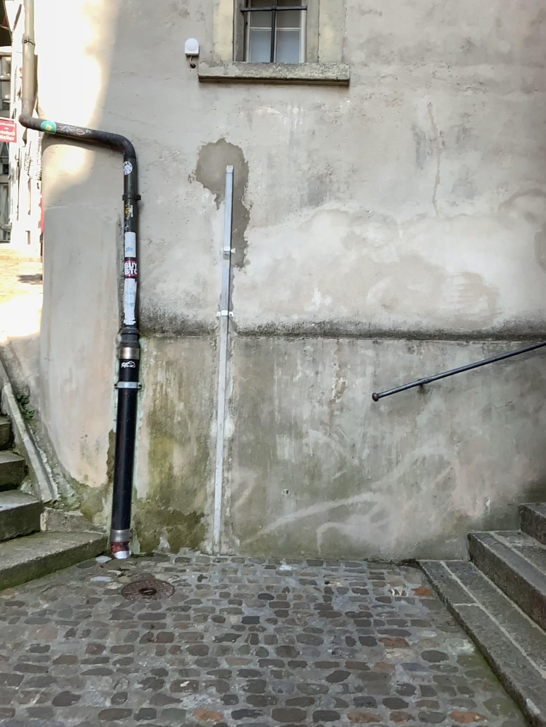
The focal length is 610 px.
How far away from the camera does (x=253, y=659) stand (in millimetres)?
2410

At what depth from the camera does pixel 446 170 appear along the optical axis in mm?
3730

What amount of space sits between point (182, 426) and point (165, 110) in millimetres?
1929

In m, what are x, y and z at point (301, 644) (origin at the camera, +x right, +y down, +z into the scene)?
(0.11, 1.18, 2.52)

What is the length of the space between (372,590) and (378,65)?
120 inches

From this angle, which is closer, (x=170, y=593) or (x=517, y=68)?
(x=170, y=593)

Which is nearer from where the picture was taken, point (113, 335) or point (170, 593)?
point (170, 593)

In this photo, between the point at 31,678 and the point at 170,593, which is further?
the point at 170,593

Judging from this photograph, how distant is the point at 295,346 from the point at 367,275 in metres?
0.62

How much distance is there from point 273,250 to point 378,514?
1.69m

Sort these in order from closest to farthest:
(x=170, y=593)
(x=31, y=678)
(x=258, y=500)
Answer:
(x=31, y=678)
(x=170, y=593)
(x=258, y=500)

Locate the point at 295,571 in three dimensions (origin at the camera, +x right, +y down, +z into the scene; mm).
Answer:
(116, 1125, 3258)

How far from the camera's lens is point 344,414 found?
3.59m

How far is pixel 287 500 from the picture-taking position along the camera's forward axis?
11.6 ft

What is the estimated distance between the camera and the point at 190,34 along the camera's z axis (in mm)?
3689

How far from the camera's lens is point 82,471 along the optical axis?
11.8ft

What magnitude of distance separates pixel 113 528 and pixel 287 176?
2.33 m

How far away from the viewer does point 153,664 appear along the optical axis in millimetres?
2354

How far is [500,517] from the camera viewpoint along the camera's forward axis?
11.5ft

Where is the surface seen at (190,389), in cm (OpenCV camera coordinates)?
(-50, 16, 360)

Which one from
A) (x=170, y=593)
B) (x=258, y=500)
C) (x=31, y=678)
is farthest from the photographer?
(x=258, y=500)

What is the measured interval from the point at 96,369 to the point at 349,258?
5.46 feet

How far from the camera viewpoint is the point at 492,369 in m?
3.59
